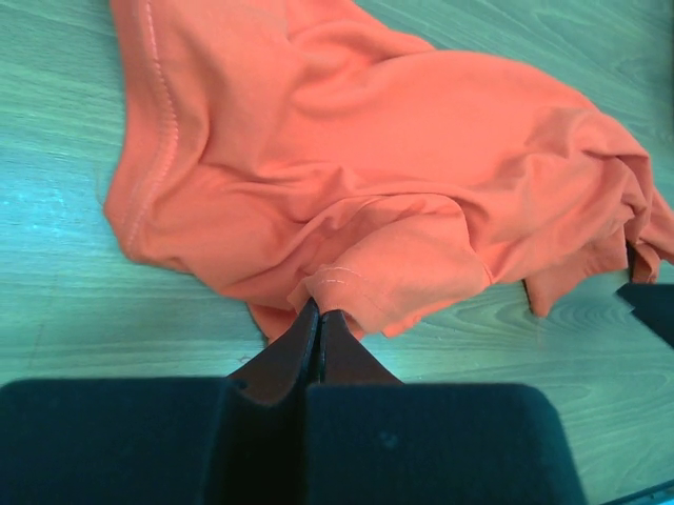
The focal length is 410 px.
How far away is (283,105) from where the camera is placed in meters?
0.231

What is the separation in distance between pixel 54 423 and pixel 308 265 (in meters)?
0.213

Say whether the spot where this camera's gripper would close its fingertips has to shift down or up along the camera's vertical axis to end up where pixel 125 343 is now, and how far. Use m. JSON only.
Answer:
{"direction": "down", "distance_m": 0.026}

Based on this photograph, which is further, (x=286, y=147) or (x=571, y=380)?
(x=571, y=380)

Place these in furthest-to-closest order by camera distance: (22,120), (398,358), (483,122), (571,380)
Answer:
(571,380) → (483,122) → (398,358) → (22,120)

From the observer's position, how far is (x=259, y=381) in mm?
77

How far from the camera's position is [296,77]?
0.233 meters

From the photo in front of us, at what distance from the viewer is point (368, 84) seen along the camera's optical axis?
271mm

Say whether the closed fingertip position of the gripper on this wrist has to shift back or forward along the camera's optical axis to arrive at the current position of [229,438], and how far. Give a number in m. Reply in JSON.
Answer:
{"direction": "back", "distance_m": 0.110}

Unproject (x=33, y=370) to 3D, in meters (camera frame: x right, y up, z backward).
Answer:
(-0.146, -0.054, -0.194)

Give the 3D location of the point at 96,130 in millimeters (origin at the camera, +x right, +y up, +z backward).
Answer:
(-125, 65, -210)

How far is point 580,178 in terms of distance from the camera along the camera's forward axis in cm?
34.7

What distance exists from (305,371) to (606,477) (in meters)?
0.472

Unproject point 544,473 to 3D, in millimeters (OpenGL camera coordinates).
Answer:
(14, -15, -29)

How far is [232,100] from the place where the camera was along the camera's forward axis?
214mm

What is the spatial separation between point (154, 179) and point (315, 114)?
103 mm

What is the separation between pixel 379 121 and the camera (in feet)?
0.928

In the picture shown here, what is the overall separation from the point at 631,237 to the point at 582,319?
0.095 m

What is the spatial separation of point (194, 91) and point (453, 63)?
19.4 centimetres

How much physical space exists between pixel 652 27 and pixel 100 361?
65.3cm

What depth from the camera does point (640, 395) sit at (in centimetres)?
44.8

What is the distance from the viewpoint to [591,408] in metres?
0.404

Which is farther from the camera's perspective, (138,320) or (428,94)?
(428,94)

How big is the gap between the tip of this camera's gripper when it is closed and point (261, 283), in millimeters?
93

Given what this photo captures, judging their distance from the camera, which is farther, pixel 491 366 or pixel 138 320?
pixel 491 366

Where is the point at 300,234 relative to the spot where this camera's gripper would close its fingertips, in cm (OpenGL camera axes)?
(-1.6, 3.2, -8.8)

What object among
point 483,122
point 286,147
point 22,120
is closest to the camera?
point 22,120
